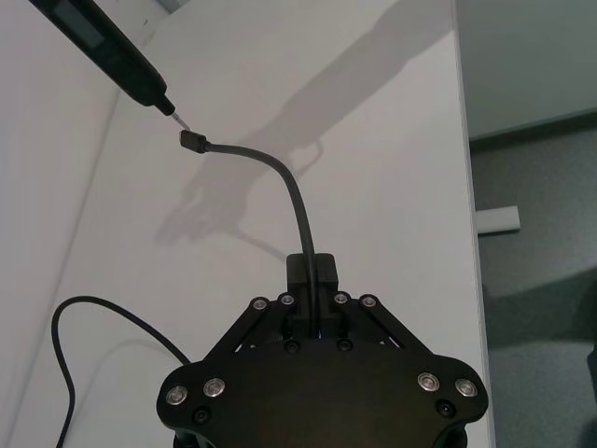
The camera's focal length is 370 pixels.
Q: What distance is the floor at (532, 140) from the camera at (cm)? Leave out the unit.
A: 98.8
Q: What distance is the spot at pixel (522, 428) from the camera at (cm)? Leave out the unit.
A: 73.2
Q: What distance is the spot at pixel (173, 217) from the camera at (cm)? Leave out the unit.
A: 42.5
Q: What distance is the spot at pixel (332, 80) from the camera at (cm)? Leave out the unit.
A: 37.9
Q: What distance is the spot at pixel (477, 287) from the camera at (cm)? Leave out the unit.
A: 22.6
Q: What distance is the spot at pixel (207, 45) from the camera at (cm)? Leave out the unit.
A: 58.4
